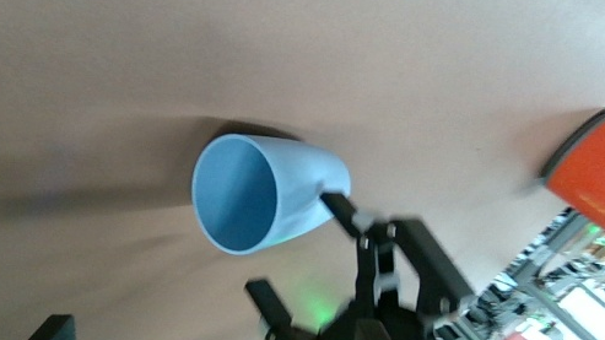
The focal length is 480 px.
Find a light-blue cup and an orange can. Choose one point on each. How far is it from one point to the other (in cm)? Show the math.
Light-blue cup: pixel (259, 185), depth ≈ 36.3 cm
Orange can: pixel (589, 172), depth ≈ 81.8 cm
Gap in the image plane ≈ 58.7 cm
Depth gap = 81.8 - 36.3 = 45.5 cm
Distance = sqrt(gap in the image plane^2 + depth gap^2) = sqrt(58.7^2 + 45.5^2) = 74.3 cm
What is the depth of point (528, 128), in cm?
67.6
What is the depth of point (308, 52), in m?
0.321
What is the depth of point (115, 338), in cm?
42.2
